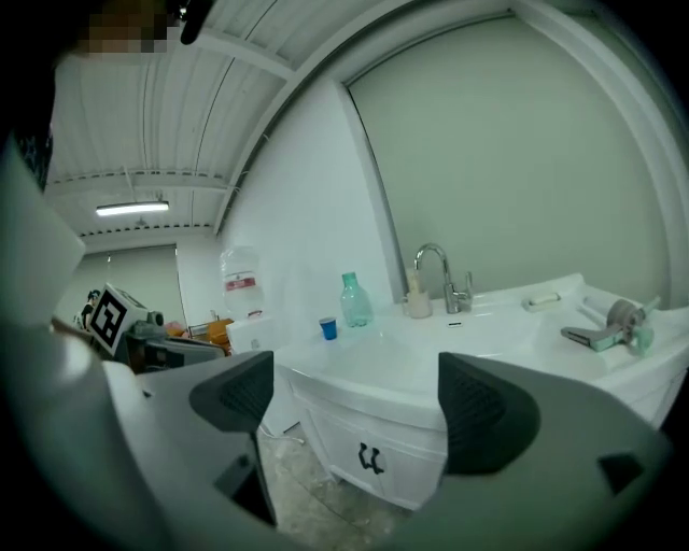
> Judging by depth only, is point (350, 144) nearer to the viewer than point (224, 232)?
Yes
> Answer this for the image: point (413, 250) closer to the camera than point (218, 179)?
Yes
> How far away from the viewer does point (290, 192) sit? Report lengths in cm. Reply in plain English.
I'd say 118.4 cm.
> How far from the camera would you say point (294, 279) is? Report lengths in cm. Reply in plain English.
It's about 124.3 cm away.
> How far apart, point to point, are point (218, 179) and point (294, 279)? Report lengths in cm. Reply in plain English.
Approximately 233.5 cm.
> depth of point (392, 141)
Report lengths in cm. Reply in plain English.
76.7 cm, roughly.
